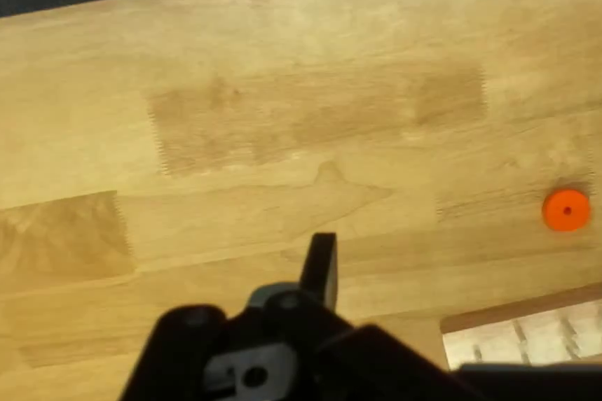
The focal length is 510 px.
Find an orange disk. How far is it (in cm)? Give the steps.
Location: (558, 216)
Endpoints: (541, 208), (591, 208)
Span in the image = 591 - 541 = 50 px
True span ≈ 4.1 cm
Distance from the camera = focal length * true span / span in the image = 510 * 4.1 / 50 = 41.8 cm
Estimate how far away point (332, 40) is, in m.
0.406
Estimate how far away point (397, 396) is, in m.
0.080
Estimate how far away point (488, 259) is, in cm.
45.2
